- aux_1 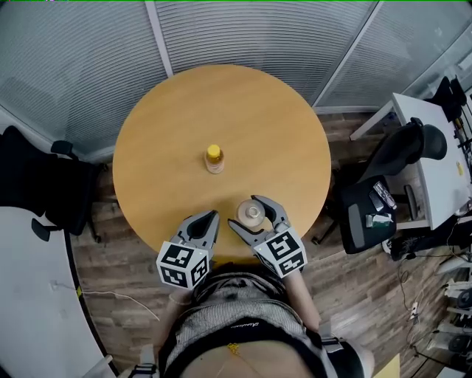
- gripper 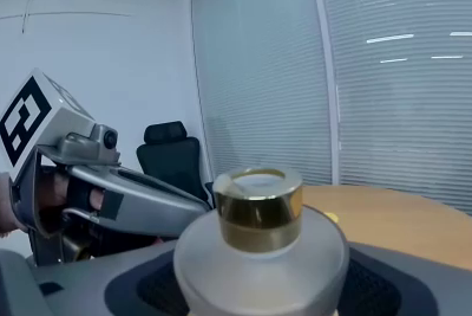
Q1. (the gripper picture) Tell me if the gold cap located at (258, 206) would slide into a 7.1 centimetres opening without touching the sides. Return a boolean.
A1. True

